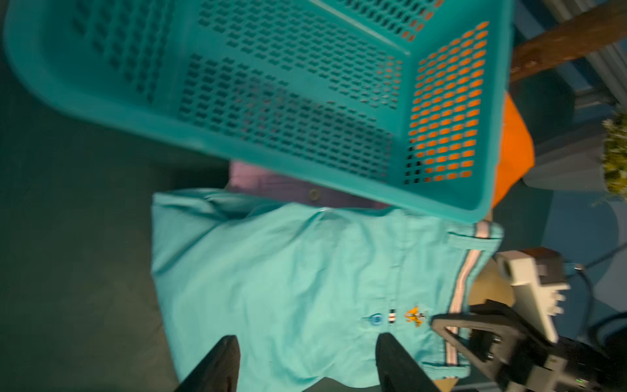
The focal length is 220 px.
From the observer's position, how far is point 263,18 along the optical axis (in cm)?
27.0

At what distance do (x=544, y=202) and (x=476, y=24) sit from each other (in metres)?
0.519

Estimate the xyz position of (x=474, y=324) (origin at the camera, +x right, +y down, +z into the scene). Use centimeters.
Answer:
(18.4, 13.3, 24.7)

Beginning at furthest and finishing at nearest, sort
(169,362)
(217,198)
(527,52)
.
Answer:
(527,52), (169,362), (217,198)

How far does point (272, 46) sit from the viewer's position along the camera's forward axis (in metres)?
0.275

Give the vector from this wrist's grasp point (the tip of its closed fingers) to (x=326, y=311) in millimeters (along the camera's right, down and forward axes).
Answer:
(16, 63, 140)

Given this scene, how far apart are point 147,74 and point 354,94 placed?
248mm

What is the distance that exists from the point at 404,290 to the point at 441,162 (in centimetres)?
15.7

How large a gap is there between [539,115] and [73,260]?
85.0cm

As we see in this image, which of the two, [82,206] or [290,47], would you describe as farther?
[290,47]

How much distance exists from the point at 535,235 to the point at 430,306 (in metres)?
0.498

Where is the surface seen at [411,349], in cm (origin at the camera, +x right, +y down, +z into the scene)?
(12.4, 17.5, 27.0)

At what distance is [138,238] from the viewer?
241mm

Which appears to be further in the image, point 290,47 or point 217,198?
point 290,47

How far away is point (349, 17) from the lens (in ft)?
1.015

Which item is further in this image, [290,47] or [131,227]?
[290,47]

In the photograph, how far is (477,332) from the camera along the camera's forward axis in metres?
0.257

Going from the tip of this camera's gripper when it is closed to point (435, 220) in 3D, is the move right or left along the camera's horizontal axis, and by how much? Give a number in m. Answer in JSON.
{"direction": "right", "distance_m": 0.138}

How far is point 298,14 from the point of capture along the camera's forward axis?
286 mm

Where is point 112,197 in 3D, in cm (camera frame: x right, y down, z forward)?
(-20.9, 0.0, 23.0)

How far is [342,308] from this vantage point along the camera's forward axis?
242 mm

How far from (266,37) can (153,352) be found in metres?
0.379

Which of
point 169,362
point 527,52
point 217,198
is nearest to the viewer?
point 217,198

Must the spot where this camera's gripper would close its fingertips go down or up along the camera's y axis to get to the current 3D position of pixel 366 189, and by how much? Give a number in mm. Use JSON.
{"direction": "up", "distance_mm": 57}

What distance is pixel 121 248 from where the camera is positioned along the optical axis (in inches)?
9.29

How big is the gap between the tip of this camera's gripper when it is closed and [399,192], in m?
0.134

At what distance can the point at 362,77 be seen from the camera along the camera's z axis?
1.062 feet
